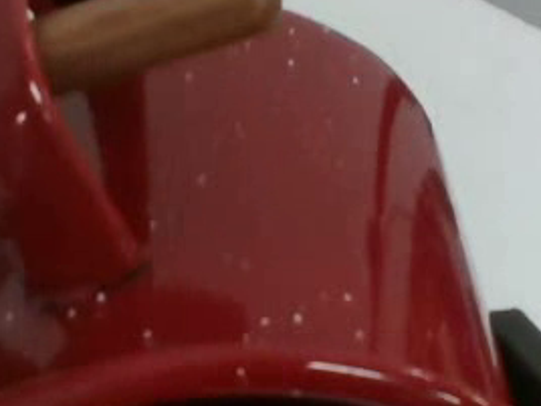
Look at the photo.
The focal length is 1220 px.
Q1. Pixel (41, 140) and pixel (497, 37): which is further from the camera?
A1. pixel (497, 37)

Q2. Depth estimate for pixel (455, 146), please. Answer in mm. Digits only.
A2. 531

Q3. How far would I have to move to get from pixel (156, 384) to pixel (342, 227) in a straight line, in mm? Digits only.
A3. 36

